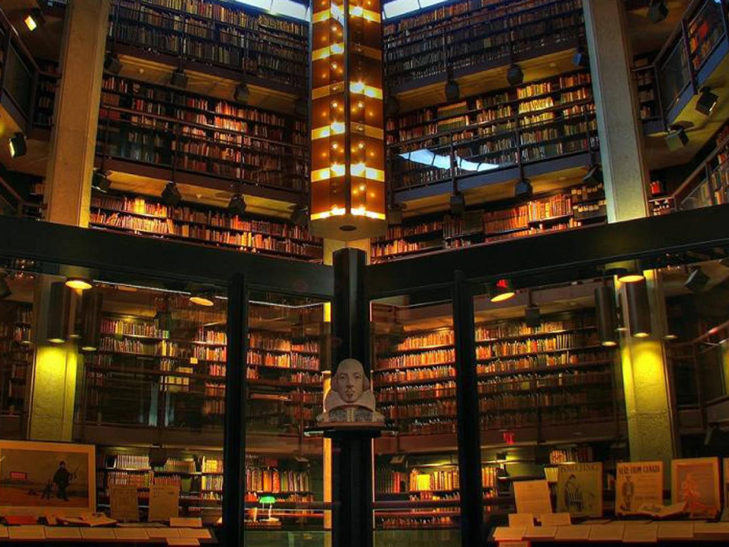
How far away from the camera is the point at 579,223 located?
11.1 metres

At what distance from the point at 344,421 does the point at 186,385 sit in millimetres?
864

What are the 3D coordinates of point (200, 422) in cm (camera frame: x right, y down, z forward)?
(-87, 78, 411)

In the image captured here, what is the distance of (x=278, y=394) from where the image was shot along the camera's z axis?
425cm

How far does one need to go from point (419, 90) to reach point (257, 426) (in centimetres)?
883

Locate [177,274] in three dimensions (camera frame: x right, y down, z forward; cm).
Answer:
(-100, 0, 419)

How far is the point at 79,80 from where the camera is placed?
1036 cm

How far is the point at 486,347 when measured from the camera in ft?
13.9

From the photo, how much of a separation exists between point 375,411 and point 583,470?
1.07m

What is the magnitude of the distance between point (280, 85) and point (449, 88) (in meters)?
2.59

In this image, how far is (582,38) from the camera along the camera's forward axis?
35.9ft

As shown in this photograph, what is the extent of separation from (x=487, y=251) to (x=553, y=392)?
83 centimetres

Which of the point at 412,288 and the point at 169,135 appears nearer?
the point at 412,288

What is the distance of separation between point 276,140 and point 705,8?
6278mm

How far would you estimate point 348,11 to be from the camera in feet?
20.5

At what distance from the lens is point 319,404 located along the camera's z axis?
4273 millimetres

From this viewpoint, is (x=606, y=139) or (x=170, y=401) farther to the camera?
(x=606, y=139)

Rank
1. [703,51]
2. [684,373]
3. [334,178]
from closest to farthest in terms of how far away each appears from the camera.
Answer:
1. [684,373]
2. [334,178]
3. [703,51]

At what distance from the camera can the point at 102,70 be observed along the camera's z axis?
10715 millimetres

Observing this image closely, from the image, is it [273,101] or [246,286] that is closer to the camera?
[246,286]

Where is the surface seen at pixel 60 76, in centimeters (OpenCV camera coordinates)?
(-403, -262, 1031)

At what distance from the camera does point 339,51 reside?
6.16 meters

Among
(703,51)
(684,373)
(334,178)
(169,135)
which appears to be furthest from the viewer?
(169,135)
